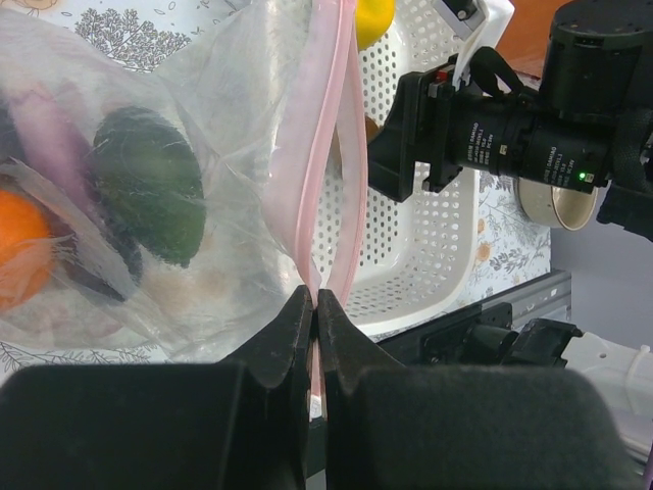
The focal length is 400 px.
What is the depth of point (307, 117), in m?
0.132
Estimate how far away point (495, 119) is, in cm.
28.9
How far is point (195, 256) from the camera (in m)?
0.340
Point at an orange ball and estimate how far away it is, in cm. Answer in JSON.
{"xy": [26, 247], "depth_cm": 26.1}
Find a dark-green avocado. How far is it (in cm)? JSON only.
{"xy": [146, 167], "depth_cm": 31.3}
